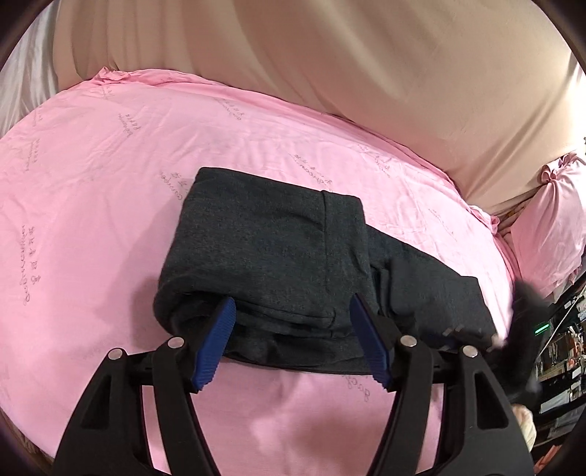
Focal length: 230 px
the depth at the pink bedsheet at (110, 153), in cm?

It's 23 centimeters away.

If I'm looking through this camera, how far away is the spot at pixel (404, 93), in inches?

It's about 14 inches away.

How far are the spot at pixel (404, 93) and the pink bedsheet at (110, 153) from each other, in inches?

That's roughly 21 inches.

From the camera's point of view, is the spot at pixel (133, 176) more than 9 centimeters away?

Yes

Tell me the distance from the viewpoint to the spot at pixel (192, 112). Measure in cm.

36 centimeters, roughly.

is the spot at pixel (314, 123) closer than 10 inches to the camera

No

